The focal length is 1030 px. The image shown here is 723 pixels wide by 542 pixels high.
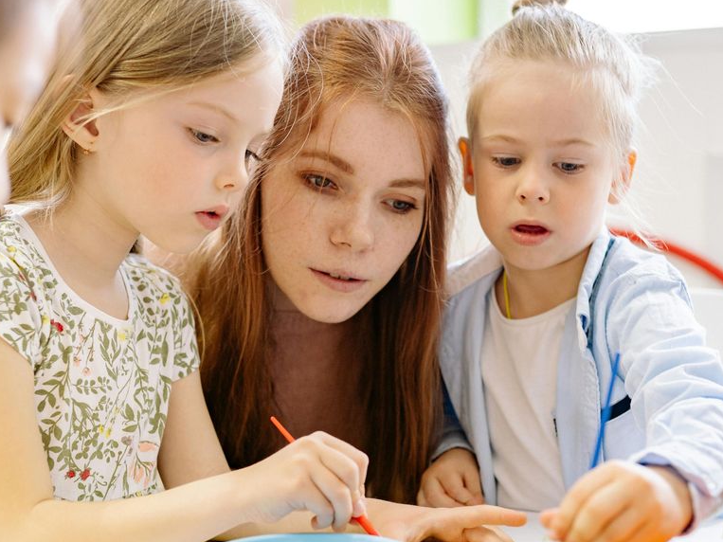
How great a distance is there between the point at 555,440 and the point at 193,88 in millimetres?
564

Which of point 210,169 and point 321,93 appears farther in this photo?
point 321,93

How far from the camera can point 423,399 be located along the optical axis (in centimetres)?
118

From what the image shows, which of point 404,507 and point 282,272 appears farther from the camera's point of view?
point 282,272

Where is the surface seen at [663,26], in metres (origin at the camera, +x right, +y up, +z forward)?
(0.65, 0.52, 2.18)

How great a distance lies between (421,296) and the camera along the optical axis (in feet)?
3.94

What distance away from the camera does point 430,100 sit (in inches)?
45.5

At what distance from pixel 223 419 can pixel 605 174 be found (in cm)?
51

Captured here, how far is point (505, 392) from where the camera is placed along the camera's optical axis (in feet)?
3.91

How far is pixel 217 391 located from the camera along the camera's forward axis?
1.18 metres

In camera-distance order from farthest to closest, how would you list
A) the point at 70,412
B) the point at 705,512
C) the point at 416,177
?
the point at 416,177, the point at 70,412, the point at 705,512

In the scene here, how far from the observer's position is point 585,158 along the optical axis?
1.11 metres

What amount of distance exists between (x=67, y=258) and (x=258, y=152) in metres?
0.24

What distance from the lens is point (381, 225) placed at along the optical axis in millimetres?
1100

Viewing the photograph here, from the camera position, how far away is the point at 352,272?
3.62ft

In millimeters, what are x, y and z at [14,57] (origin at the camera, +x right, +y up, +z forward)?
(-166, 103, 507)

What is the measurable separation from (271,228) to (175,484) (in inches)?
11.6

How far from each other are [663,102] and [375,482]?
1.09 meters

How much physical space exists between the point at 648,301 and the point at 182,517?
499 mm

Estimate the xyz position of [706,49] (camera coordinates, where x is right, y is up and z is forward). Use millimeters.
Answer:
(645, 414, 1903)

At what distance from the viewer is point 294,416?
126cm

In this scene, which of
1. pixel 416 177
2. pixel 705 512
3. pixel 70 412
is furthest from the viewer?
pixel 416 177

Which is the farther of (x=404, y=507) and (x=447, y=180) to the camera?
(x=447, y=180)
